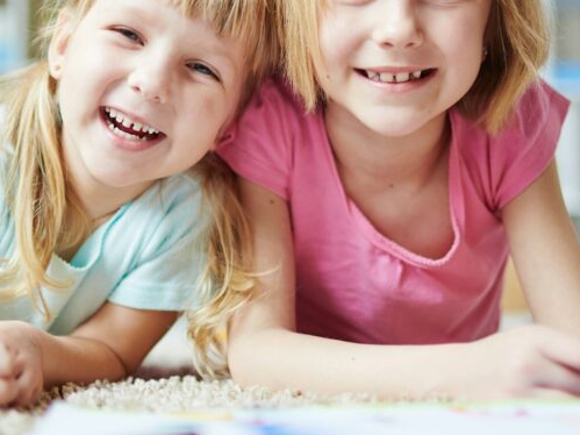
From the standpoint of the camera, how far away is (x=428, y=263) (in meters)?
0.89

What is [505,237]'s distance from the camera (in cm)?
96

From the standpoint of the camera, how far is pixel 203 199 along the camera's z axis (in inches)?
34.1

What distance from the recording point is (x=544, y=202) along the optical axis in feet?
2.83

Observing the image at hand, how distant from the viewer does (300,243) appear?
91 centimetres

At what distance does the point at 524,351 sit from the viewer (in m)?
0.57

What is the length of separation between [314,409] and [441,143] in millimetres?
432

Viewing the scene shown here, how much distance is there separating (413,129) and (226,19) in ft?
0.64

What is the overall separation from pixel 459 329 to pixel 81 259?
1.36ft

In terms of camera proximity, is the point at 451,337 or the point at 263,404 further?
the point at 451,337

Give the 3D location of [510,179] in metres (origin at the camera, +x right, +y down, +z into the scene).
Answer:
(0.21, -0.04, 0.87)

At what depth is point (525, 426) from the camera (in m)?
0.46

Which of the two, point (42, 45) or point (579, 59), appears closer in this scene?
point (42, 45)

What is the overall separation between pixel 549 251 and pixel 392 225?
15 centimetres

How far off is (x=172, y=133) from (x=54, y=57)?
7.0 inches

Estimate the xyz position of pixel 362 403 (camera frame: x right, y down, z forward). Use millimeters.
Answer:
(48, 125, 608)

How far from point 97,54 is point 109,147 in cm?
8

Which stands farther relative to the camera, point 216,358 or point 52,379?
point 216,358

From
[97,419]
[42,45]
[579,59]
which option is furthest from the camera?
[579,59]

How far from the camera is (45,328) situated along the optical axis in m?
0.87

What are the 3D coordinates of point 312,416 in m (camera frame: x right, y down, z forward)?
(0.01, 0.11, 0.51)

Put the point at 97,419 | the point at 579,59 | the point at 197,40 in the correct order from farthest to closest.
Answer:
the point at 579,59 → the point at 197,40 → the point at 97,419

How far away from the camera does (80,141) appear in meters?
0.80
